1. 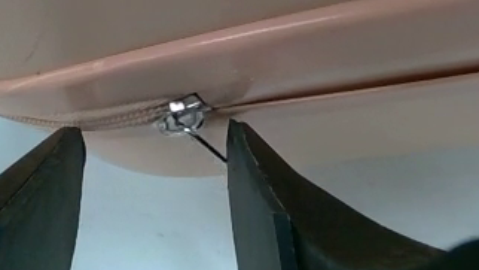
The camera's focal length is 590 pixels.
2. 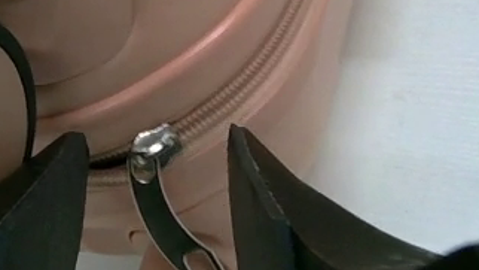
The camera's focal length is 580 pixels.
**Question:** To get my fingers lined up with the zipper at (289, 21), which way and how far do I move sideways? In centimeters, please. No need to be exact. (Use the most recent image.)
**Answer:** 4 cm to the right

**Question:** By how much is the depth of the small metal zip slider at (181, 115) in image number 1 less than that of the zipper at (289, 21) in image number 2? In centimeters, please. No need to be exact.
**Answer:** 3 cm

